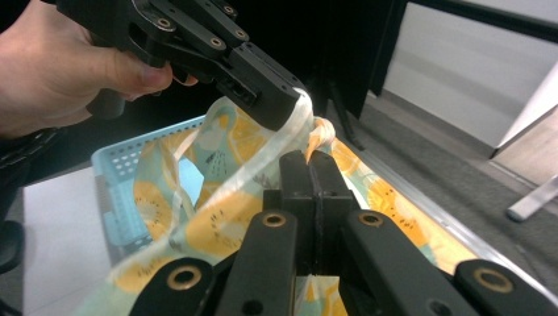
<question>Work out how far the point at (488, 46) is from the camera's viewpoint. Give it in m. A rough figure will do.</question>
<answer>1.3 m.</answer>
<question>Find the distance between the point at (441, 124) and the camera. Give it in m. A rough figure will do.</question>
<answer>About 1.7 m from the camera.</answer>
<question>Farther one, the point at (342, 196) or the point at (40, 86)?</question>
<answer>The point at (40, 86), by depth.</answer>
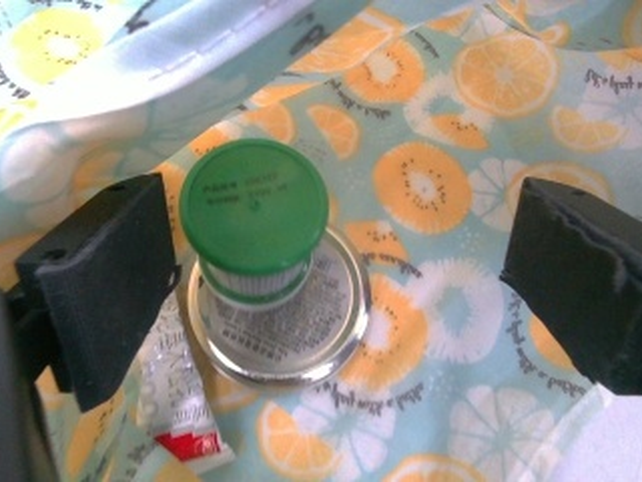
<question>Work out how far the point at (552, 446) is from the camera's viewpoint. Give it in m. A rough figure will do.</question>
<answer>0.2 m.</answer>
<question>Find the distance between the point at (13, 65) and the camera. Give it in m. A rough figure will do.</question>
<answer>About 0.2 m from the camera.</answer>
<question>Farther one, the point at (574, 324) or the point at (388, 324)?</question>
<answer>The point at (388, 324), by depth.</answer>
